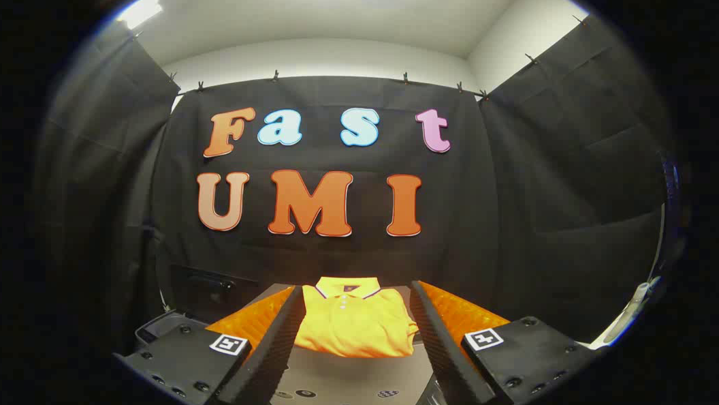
Prompt: i need the depth for the spot at [391, 224]
Answer in cm. A rough figure will do. Format: JSON
Response: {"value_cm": 100}

Prompt: does the spot at [418, 172] exceed 50 centimeters in distance from the camera
Format: JSON
Response: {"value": true}

Prompt: closest to cam between the spot at [372, 120] and the spot at [268, 215]? Format: JSON
Response: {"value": "spot at [268, 215]"}

